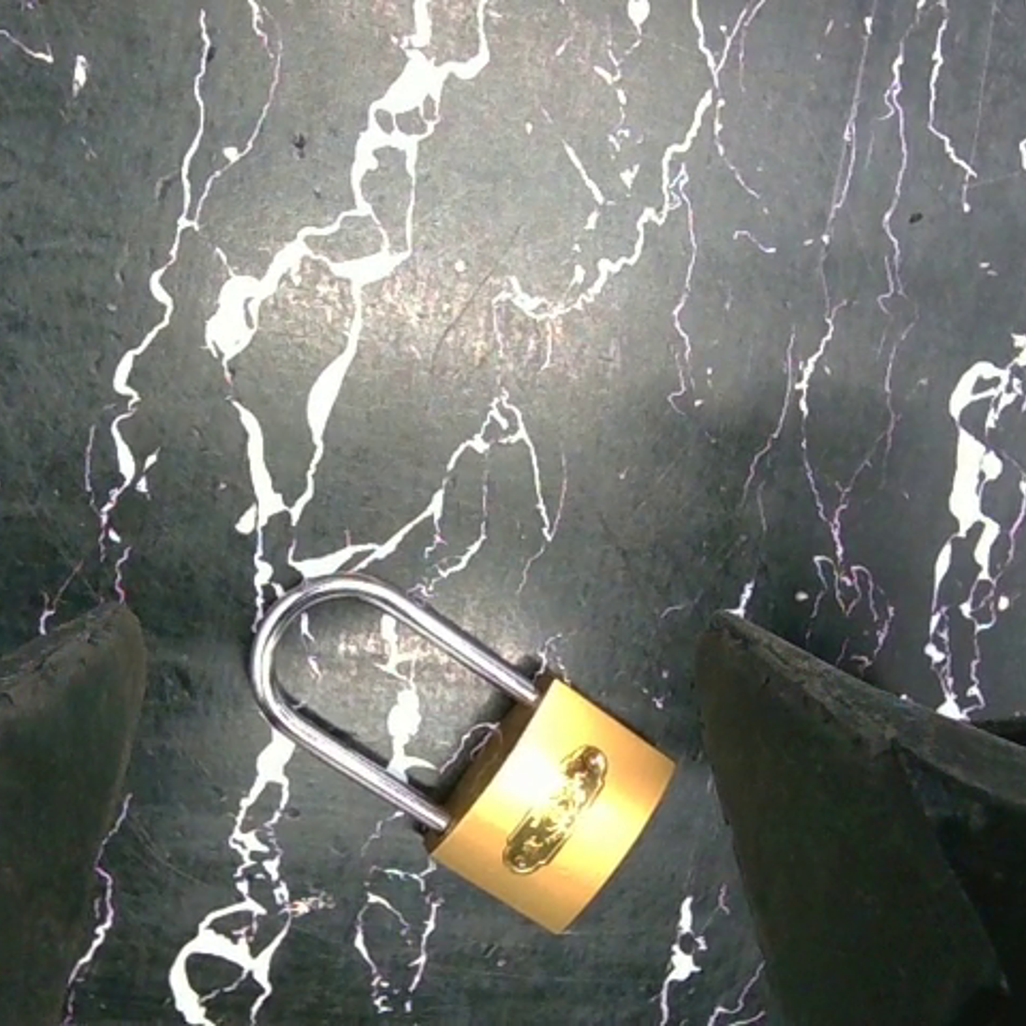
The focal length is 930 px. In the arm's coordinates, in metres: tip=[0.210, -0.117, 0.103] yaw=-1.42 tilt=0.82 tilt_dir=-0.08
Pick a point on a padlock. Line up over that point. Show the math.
Padlock: at (537, 824)
Spot straight below the gripper: (335, 563)
Gap right in the picture ≈ 0.050 m
Gap up in the picture ≈ -0.067 m
Picture right, in the arm's axes = (cos(yaw), sin(yaw)) = (cos(-1.42), sin(-1.42)) = (0.150, -0.989)
Picture up, in the arm's axes = (-sin(yaw), cos(yaw)) = (0.989, 0.150)
Move = gap right × picture right + gap up × picture up = 0.050 × (0.150, -0.989) + (-0.067) × (0.989, 0.150) = (-0.059, -0.059) m
Target = tip + move = (0.210, -0.117) + (-0.059, -0.059) = (0.151, -0.176) m
Distance to move = √((-0.059)² + (-0.059)²) = 0.083 m
Already lined up (within 0.02 m)? 0.083 ≥ 0.02, so no
